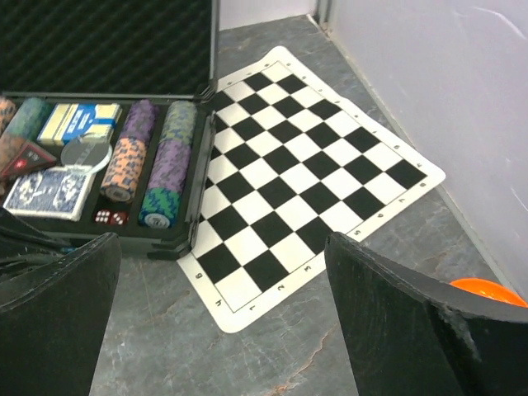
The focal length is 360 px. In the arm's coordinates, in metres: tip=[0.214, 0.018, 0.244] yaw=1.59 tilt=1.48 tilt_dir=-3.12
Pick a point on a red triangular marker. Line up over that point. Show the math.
Red triangular marker: at (23, 157)
Where the gripper would land: (243, 352)
Error right in the picture: about -0.253 m
Error up in the picture: about 0.208 m
Picture right, in the arm's axes = (cos(yaw), sin(yaw)) = (cos(1.59), sin(1.59)) = (-0.019, 1.000)
Picture up, in the arm's axes = (-sin(yaw), cos(yaw)) = (-1.000, -0.019)
Move = error right * picture right + error up * picture up = -0.253 * (-0.019, 1.000) + 0.208 * (-1.000, -0.019) = (-0.203, -0.257) m
Goal = tip + move = (0.214, 0.018) + (-0.203, -0.257) = (0.011, -0.239) m
Length of the move = sqrt((-0.203)^2 + (-0.257)^2) = 0.328 m
Lined up to begin with (within 0.02 m)? 0.328 >= 0.02, so no
